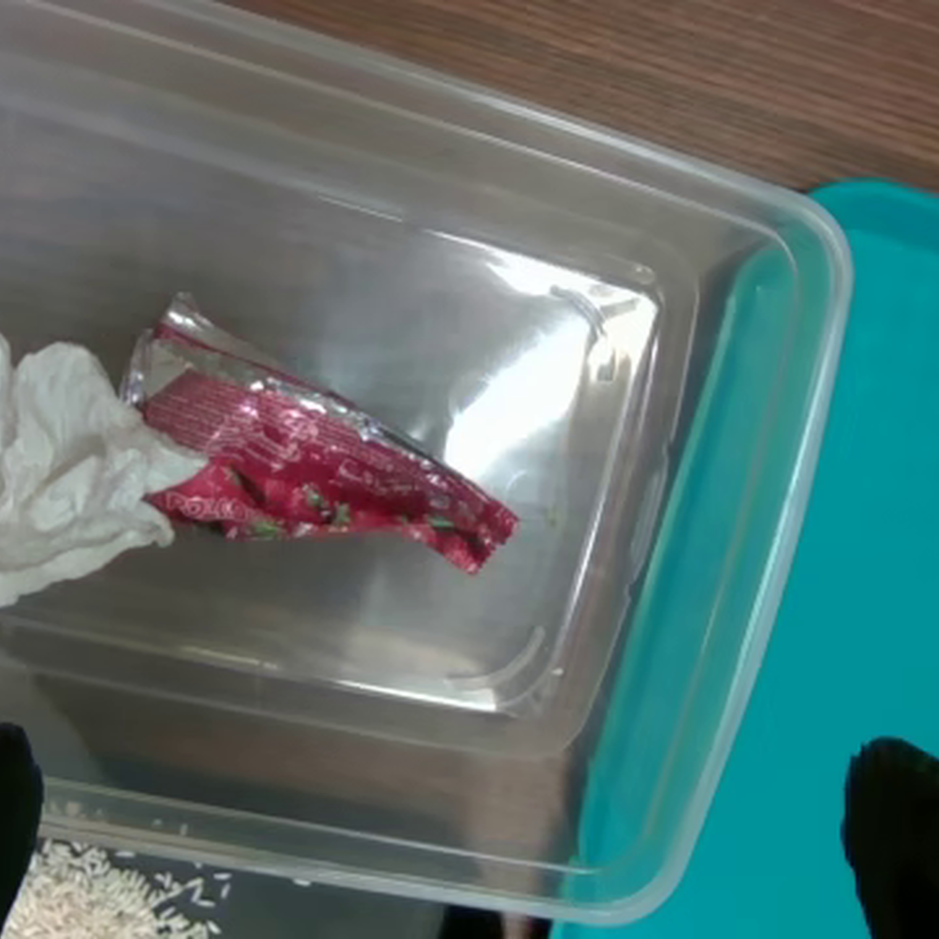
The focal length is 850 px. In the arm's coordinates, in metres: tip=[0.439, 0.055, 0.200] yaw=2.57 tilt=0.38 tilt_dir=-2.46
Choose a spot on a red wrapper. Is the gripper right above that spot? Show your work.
Red wrapper: at (314, 473)
Going straight down, the gripper lands at: (373, 529)
Error right in the image ≈ -0.019 m
Error up in the image ≈ 0.018 m
Image right, in the arm's axes = (cos(yaw), sin(yaw)) = (cos(2.57), sin(2.57)) = (-0.841, 0.541)
Image up, in the arm's axes = (-sin(yaw), cos(yaw)) = (-0.541, -0.841)
Move = error right * image right + error up * image up = -0.019 * (-0.841, 0.541) + 0.018 * (-0.541, -0.841) = (0.006, -0.025) m
New position = tip + move = (0.439, 0.055) + (0.006, -0.025) = (0.445, 0.030) m
Length of the move = sqrt(0.006^2 + (-0.025)^2) = 0.026 m
Lined up (within 0.02 m)? 0.026 >= 0.02, so no
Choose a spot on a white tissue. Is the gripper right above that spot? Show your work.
White tissue: at (35, 457)
Going straight down, the gripper lands at: (373, 529)
Error right in the image ≈ -0.096 m
Error up in the image ≈ 0.023 m
Image right, in the arm's axes = (cos(yaw), sin(yaw)) = (cos(2.57), sin(2.57)) = (-0.841, 0.541)
Image up, in the arm's axes = (-sin(yaw), cos(yaw)) = (-0.541, -0.841)
Move = error right * image right + error up * image up = -0.096 * (-0.841, 0.541) + 0.023 * (-0.541, -0.841) = (0.068, -0.071) m
New position = tip + move = (0.439, 0.055) + (0.068, -0.071) = (0.507, -0.016) m
Length of the move = sqrt(0.068^2 + (-0.071)^2) = 0.098 m
Lined up (within 0.02 m)? 0.098 >= 0.02, so no
